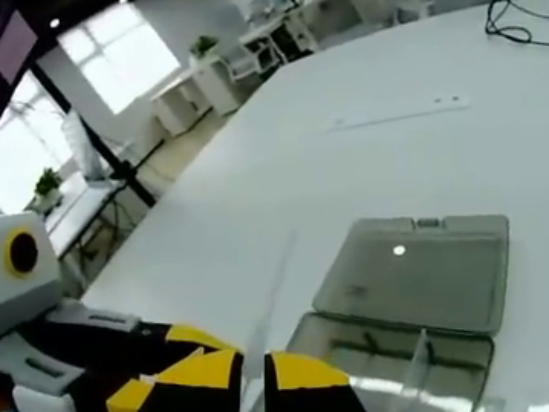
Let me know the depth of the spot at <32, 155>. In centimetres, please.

374cm

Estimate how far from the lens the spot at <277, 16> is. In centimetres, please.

347cm

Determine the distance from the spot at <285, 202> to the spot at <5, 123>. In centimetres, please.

506cm

